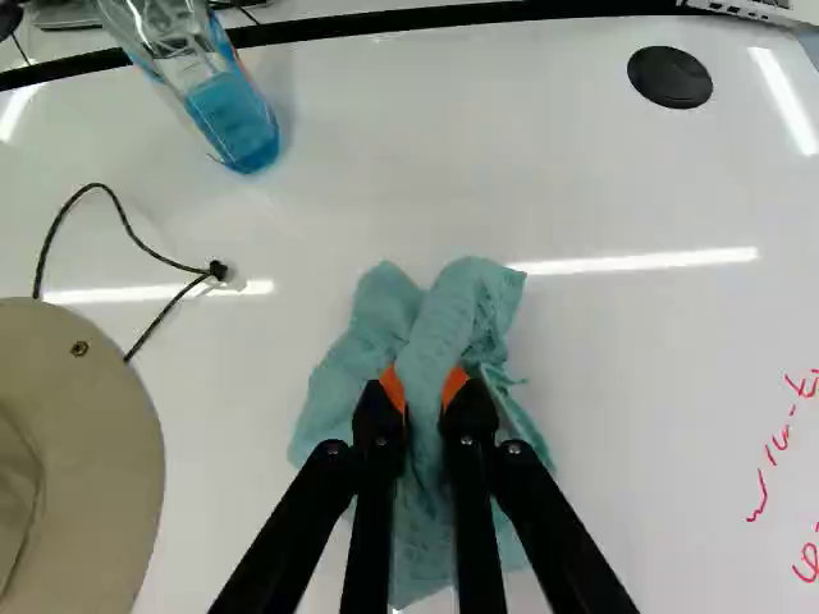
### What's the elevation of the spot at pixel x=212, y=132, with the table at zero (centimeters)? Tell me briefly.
It's 4.8 centimetres up.

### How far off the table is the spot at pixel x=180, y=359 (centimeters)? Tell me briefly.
It's 0.0 centimetres up.

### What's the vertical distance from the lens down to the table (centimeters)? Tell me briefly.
The camera is at 24.2 centimetres.

